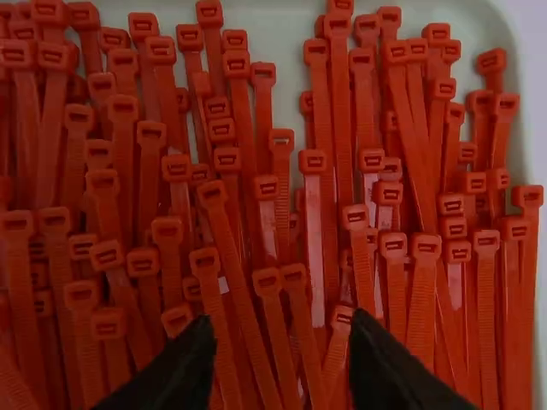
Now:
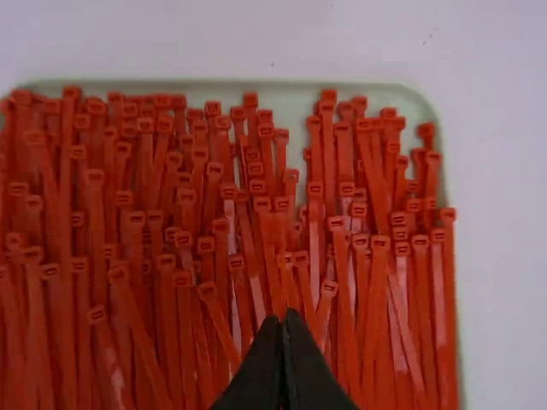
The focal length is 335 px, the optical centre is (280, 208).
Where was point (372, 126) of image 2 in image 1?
[410, 55]
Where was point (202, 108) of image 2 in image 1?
[125, 26]
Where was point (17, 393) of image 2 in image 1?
out of view
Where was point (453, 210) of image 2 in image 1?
[538, 189]
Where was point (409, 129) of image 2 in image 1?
[464, 60]
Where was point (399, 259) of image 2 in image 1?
[452, 267]
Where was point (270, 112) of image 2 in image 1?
[243, 33]
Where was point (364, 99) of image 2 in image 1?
[396, 11]
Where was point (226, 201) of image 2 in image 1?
[173, 185]
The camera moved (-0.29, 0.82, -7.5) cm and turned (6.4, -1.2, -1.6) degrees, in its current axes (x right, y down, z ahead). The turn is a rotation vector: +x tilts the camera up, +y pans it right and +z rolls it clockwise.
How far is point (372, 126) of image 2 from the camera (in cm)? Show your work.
Same point in image 1: (410, 55)
Lens distortion: small
Without the rotation = (410, 55) rotated by (-6.4, 1.2, 1.6) degrees = (416, 101)
Parallax in x = 416 − 372 = 44 px
Pixels from centre = 416 − 280 = 136 px
Depth = (focal length × move right − pixels from centre × move ahead) / parallax = (335 × (-0.29) − 136 × (-7.5)) / 44 = (-97.15 − (-1020)) / 44 = 922.85 / 44 = 21.0 cm
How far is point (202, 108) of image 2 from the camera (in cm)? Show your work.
Same point in image 1: (125, 26)
Lens distortion: small
Without the rotation = (125, 26) rotated by (-6.4, 1.2, 1.6) degrees = (146, 69)
Parallax in x = 146 − 202 = -56 px
Pixels from centre = 146 − 280 = -134 px
Depth = (focal length × move right − pixels from centre × move ahead) / parallax = (335 × (-0.29) − (-134) × (-7.5)) / (-56) = (-97.15 − 1005) / (-56) = -1102.15 / (-56) = 19.7 cm
